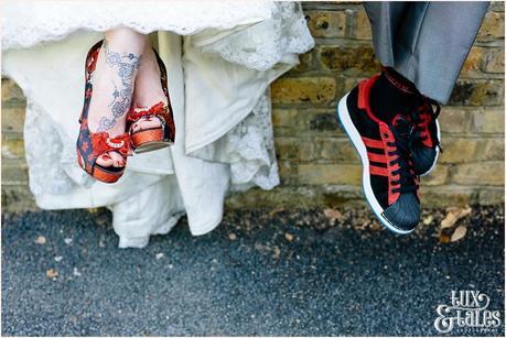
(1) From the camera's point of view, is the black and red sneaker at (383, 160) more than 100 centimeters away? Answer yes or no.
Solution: Yes
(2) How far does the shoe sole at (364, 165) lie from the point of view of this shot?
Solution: 190.2 centimeters
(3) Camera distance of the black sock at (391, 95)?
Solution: 185.2 centimeters
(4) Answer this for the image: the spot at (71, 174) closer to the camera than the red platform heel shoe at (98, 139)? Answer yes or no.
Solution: No
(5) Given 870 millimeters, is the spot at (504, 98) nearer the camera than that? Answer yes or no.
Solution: No
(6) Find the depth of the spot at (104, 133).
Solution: 166.3 centimeters
